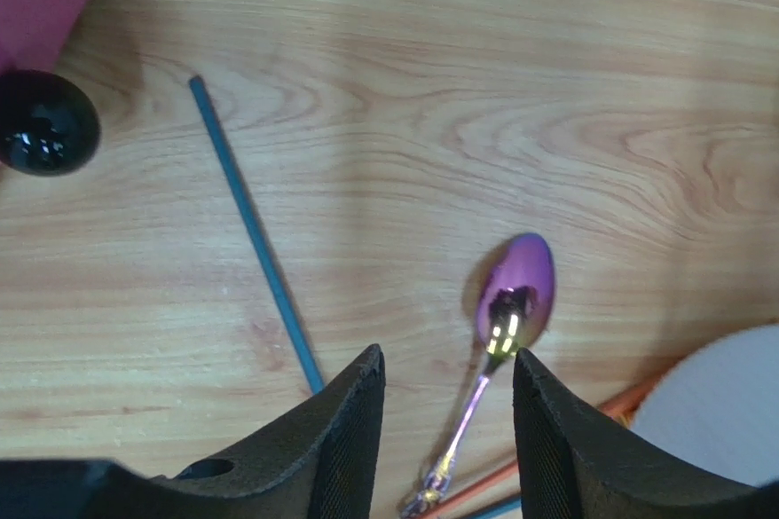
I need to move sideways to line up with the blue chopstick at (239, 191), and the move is 81 millimetres to the left.
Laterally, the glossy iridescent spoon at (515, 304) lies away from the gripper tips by 28 millimetres to the right.
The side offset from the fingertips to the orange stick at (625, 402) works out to 88 millimetres to the right.
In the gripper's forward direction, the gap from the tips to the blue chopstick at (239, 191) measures 87 millimetres.
